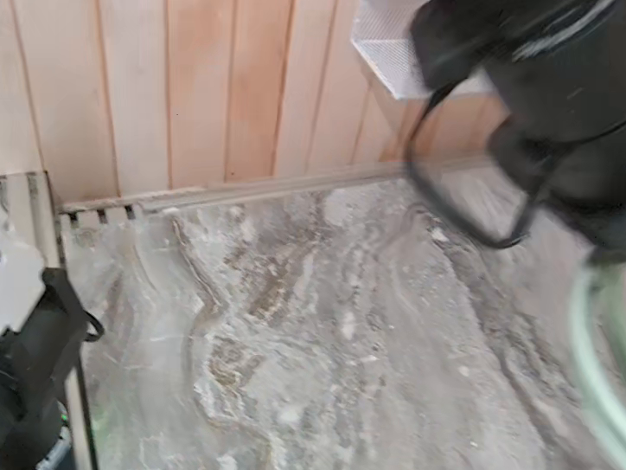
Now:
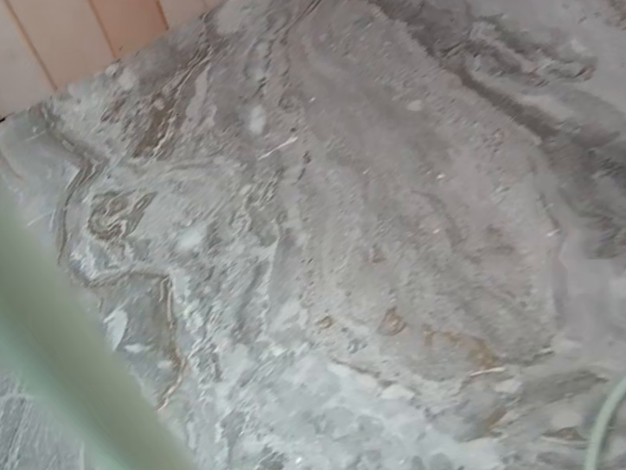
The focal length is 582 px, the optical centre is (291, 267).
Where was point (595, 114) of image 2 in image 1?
[582, 441]
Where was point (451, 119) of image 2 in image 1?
[488, 396]
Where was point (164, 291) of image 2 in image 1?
[265, 453]
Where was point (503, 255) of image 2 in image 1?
out of view
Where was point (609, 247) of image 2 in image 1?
out of view
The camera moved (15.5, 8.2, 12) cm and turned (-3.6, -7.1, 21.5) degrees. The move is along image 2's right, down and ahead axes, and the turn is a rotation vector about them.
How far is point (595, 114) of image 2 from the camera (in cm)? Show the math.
In image 1: (582, 441)
Lens distortion: small, but non-square pixels can throw off triangulation
Depth by eye ≈ 34.6 cm
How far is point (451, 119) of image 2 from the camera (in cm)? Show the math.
In image 1: (488, 396)
Lens distortion: small, but non-square pixels can throw off triangulation
Depth by eye ≈ 37.3 cm
